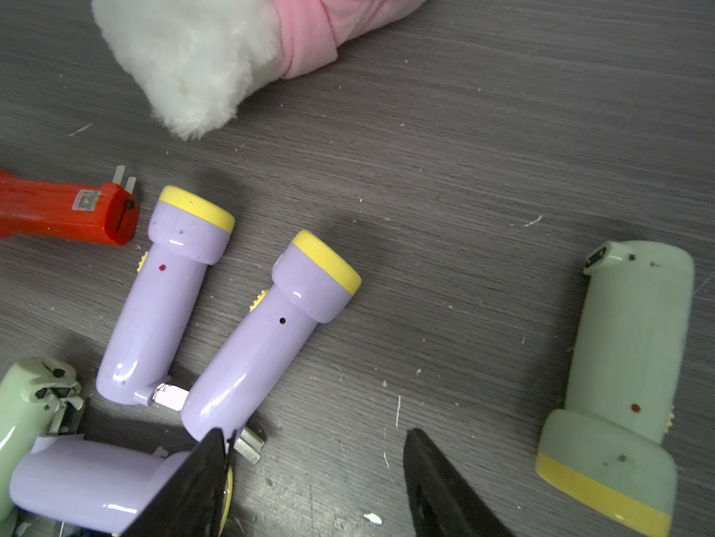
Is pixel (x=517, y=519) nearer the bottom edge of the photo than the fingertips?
yes
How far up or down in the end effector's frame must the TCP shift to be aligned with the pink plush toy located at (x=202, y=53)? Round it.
0.11 meters up
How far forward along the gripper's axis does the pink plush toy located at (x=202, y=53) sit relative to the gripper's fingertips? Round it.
0.11 meters
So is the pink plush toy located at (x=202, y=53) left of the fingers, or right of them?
left
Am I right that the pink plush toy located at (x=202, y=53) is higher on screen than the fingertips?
yes
